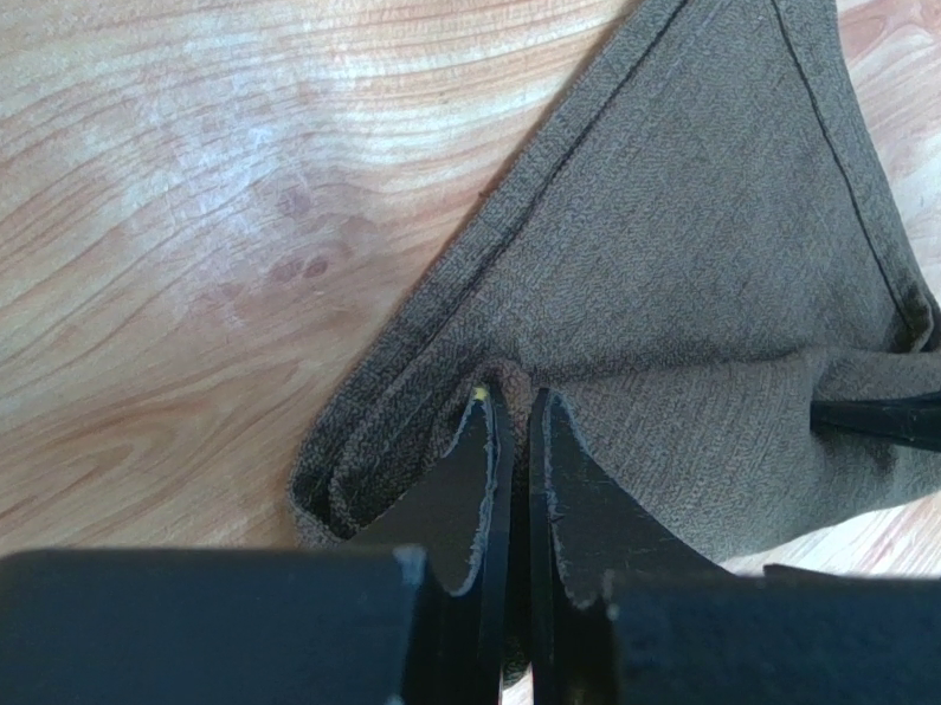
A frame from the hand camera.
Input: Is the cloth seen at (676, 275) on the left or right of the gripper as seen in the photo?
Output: Right, as far as I can tell.
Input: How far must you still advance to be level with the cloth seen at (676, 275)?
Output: 4.6 cm more.
